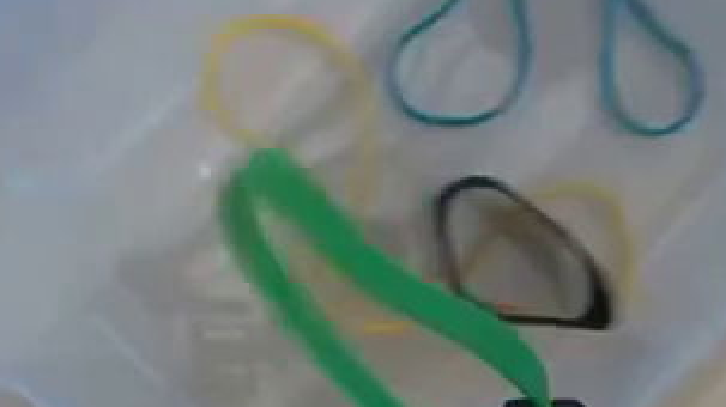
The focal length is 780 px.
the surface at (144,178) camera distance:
20.7 centimeters
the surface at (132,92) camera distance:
20.9 centimeters
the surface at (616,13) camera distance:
21.7 centimeters
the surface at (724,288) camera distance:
21.3 centimeters
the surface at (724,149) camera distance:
21.6 centimeters
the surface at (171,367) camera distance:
20.4 centimeters
